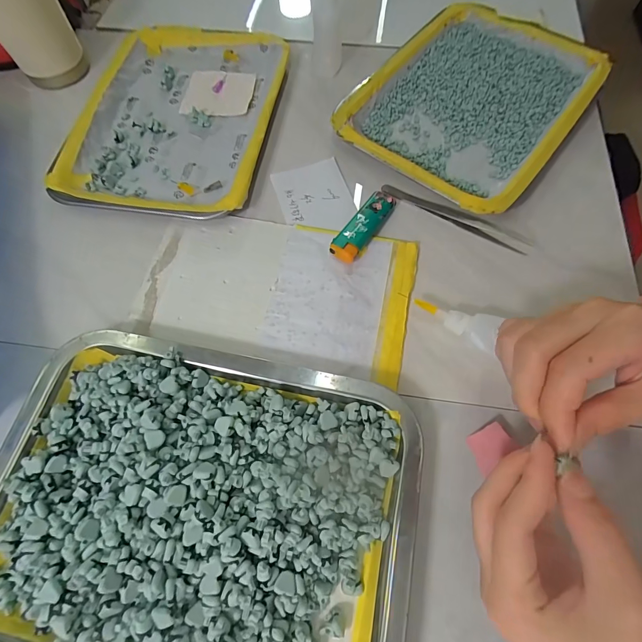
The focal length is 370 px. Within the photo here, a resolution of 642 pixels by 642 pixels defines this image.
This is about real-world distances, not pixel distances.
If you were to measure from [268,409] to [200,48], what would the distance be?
1.386 feet

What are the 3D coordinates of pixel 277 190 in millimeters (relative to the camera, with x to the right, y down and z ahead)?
(-41, -122, 349)

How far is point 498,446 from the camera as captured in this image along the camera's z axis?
0.800ft

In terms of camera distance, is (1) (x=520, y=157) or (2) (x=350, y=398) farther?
(1) (x=520, y=157)

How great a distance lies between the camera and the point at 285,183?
1.146ft

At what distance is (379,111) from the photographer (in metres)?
0.38

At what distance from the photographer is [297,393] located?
257 millimetres

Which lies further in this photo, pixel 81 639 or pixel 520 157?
pixel 520 157

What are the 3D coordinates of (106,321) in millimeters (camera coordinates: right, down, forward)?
(-171, 0, 298)

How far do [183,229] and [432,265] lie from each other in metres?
0.22

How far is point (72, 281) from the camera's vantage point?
1.029 feet

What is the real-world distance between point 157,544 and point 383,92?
0.42 metres

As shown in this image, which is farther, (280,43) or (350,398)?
(280,43)

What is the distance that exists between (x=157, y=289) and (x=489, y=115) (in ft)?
1.18

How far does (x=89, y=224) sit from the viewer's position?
0.33 metres

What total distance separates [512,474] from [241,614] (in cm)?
16.3

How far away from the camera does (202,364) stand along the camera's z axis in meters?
0.26

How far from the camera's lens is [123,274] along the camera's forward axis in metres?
0.32

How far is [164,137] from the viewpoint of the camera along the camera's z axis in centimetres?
38.1

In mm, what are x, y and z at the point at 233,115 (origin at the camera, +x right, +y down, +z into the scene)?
(-91, -213, 388)

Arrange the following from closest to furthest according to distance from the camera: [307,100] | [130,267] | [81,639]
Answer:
[81,639] → [130,267] → [307,100]

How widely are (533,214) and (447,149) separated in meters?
0.10

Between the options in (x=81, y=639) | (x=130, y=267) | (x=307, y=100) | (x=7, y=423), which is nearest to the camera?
(x=81, y=639)
